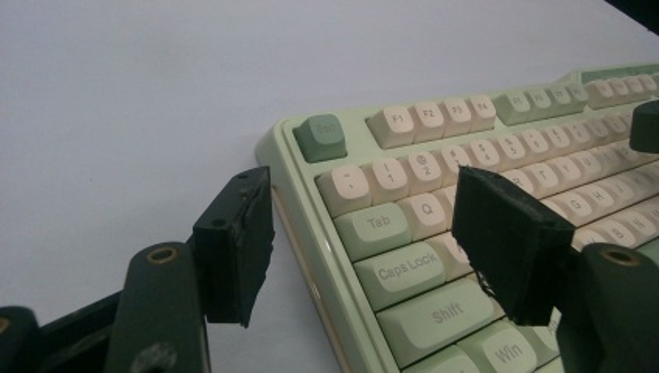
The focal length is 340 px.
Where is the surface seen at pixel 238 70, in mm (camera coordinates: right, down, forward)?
(-58, -75, 216)

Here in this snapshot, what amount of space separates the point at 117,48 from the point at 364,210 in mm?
186

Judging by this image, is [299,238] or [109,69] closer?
[299,238]

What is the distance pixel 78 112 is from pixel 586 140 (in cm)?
27.5

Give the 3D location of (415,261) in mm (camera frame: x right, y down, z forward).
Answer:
(31, 27, 123)

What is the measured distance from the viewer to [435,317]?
112 millimetres

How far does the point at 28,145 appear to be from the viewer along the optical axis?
0.498 ft

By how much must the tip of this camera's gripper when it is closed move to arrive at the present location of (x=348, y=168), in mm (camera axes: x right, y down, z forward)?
(-2, -9, 25)

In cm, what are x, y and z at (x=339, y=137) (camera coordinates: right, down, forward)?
(0.4, -2.1, 14.3)

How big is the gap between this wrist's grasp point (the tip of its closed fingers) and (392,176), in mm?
33

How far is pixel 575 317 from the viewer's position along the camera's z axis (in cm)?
6.4

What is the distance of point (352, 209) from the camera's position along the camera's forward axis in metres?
0.132

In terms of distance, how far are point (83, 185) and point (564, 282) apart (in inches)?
6.91

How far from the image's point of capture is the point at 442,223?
0.137 metres

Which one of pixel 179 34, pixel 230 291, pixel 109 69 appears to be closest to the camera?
pixel 230 291

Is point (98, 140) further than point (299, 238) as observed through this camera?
Yes

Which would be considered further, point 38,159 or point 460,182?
point 38,159

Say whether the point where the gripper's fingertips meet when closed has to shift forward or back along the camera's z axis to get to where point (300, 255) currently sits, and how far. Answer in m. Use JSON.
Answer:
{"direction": "forward", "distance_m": 0.031}

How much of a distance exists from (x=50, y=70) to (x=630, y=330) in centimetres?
25.0

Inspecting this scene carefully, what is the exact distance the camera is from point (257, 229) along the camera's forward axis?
0.083 meters

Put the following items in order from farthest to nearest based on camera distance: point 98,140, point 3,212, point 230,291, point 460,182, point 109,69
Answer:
point 109,69
point 98,140
point 3,212
point 460,182
point 230,291

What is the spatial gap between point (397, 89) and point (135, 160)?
0.173 metres

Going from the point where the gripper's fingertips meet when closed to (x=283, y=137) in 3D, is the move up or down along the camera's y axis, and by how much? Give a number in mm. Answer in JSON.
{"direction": "up", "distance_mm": 24}

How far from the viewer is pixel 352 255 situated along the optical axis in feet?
0.408

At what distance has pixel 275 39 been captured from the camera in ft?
0.808

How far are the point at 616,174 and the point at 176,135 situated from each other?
24.4 centimetres

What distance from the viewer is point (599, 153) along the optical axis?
0.191m
